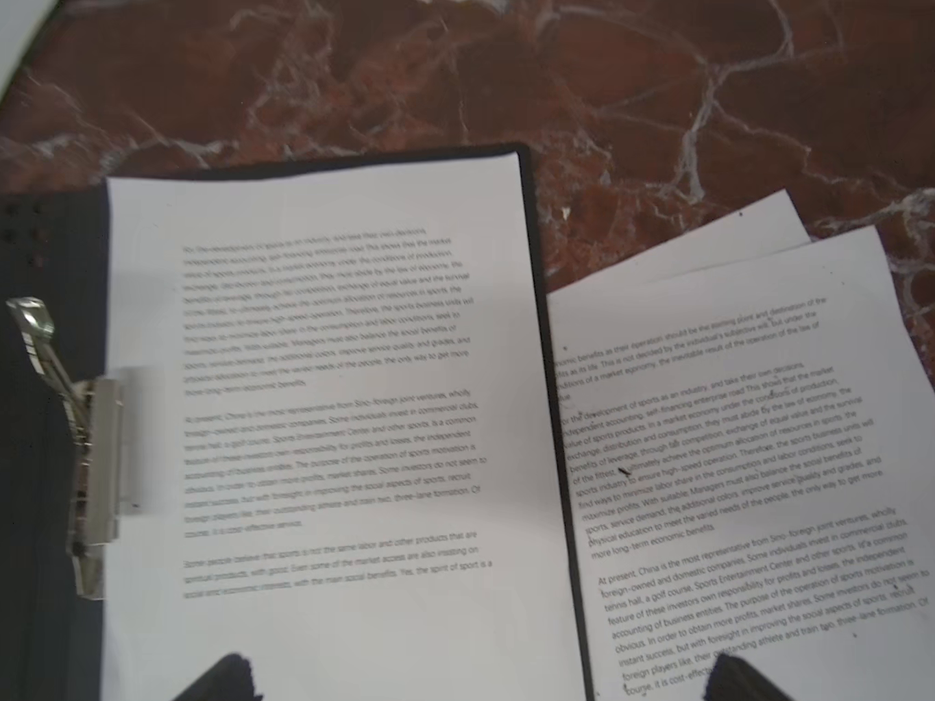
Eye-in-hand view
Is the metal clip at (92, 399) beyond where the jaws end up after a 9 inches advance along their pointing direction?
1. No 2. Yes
1.
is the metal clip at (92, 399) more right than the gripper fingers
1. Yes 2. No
2.
